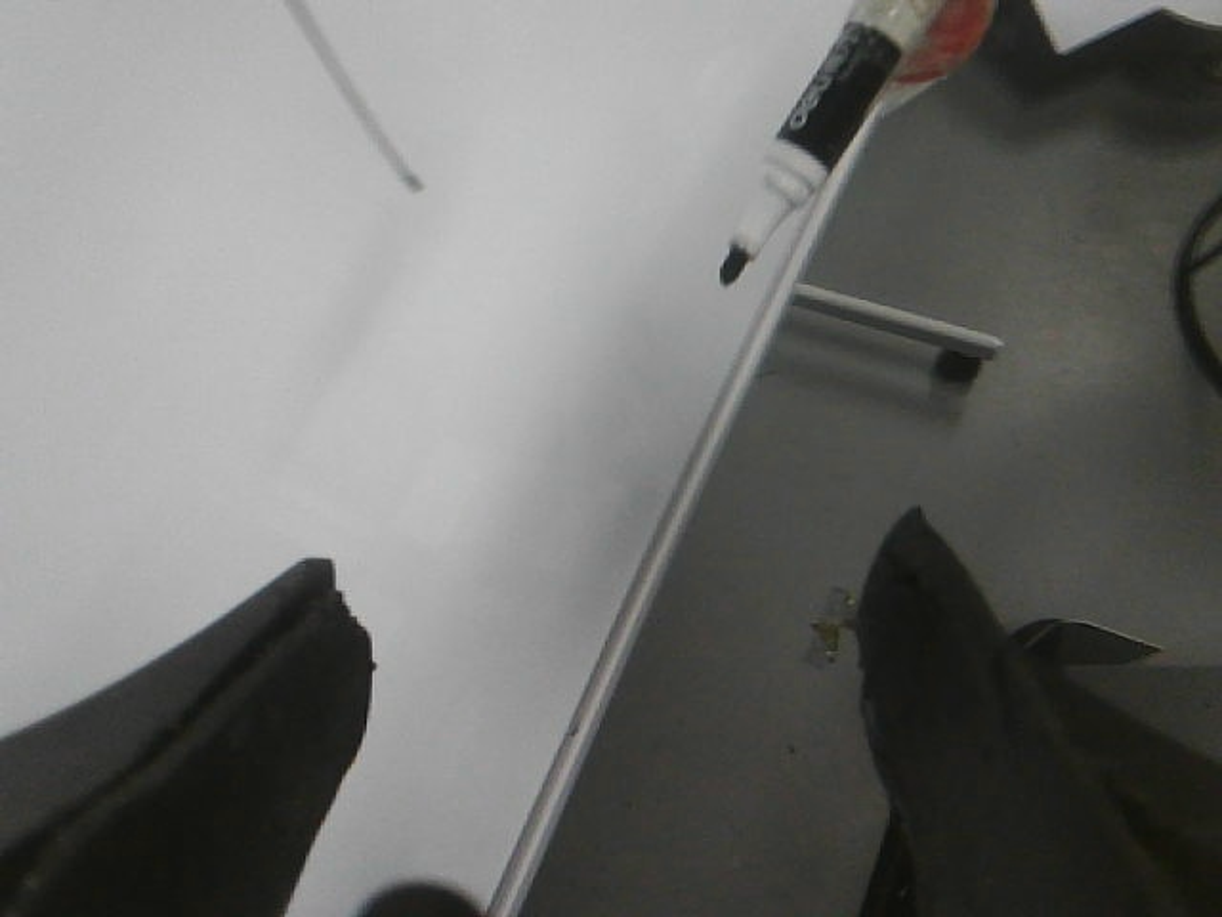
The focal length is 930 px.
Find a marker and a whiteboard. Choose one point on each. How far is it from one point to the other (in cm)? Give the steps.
Marker: pixel (884, 29), depth ≈ 19.3 cm
Whiteboard: pixel (277, 358), depth ≈ 33.6 cm
Offset in the image plane ≈ 18.5 cm
Depth offset = 33.6 - 19.3 = 14.3 cm
Total distance = √(offset in the image plane² + depth offset²) = √(18.5² + 14.3²) = 23.4 cm
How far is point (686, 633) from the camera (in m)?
1.132
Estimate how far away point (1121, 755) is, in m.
0.073
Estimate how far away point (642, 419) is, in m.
0.462
